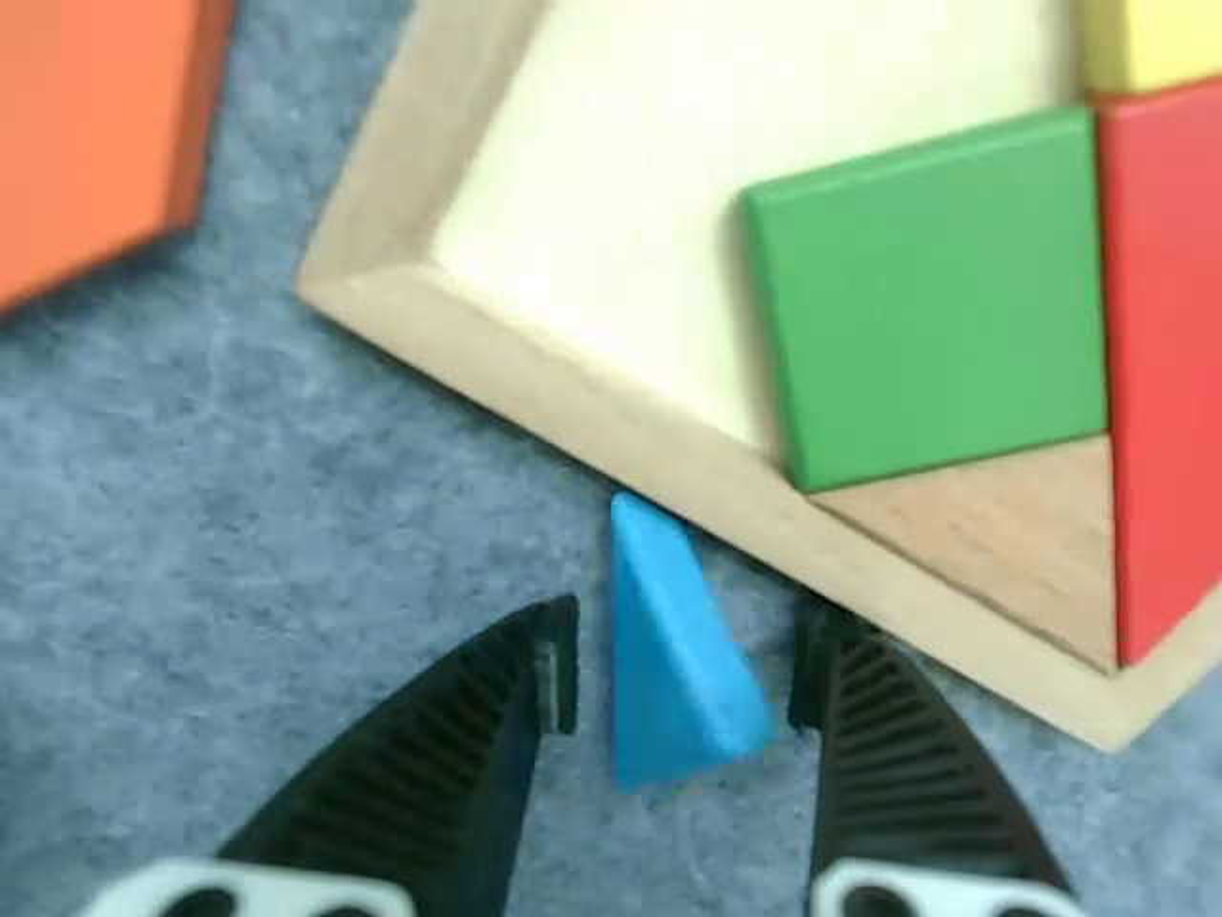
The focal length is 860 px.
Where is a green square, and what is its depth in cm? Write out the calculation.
Position in the image: (927, 272)
Opposite edges: (771, 332), (1099, 268)
Span in pixels = √((1099 − 771)² + (332 − 268)²) = 334 px
Actual span ≈ 3.5 cm
Distance from the camera = focal length × actual span / span in pixels = 860 × 3.5 / 334 = 9.0 cm
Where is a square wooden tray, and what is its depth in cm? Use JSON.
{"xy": [524, 234], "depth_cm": 9.8}
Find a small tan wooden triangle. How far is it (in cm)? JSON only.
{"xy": [1012, 526], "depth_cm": 10.5}
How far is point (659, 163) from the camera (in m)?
0.096
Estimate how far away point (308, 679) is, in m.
0.127
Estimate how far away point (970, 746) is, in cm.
9.0
